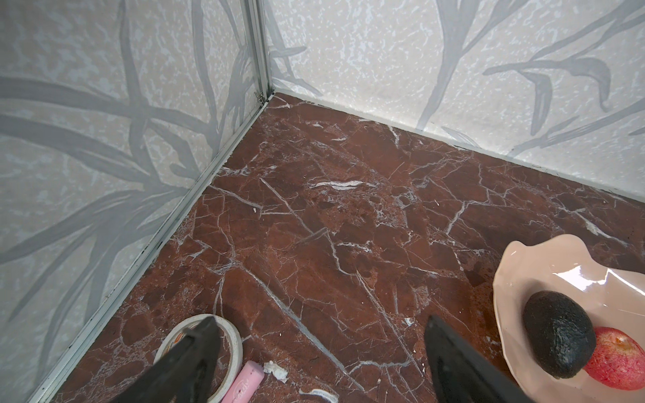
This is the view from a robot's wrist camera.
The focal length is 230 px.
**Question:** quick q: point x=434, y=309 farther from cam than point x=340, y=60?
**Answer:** No.

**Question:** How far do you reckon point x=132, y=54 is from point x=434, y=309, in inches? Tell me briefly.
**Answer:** About 20.2 inches apart.

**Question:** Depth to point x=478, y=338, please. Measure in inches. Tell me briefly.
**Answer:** 12.1 inches, roughly.

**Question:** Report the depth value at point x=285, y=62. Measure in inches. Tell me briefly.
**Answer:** The depth is 20.5 inches.

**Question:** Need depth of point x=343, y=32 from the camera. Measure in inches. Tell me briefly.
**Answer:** The depth is 17.2 inches.

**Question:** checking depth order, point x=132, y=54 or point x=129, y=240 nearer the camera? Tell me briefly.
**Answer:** Point x=132, y=54 is the nearer one.

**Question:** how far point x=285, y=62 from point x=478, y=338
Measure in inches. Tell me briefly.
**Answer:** About 23.5 inches apart.

